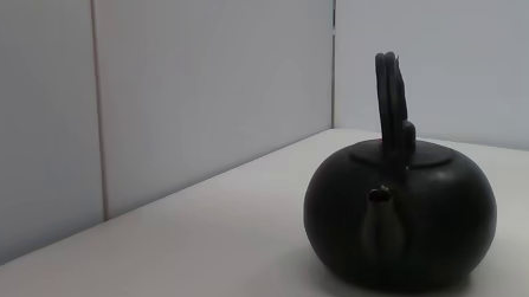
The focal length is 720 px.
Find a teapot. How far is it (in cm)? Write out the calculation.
Location: (423, 236)
Edges: (338, 151), (494, 233)
Apparent size = √((494 - 338)² + (233 - 151)²) = 176 px
Real size ≈ 12.0 cm
Distance = focal length × real size / apparent size = 720 × 12.0 / 176 = 49.1 cm
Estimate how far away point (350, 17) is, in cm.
91.5
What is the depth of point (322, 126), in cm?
93.3
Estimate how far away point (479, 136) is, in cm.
88.3
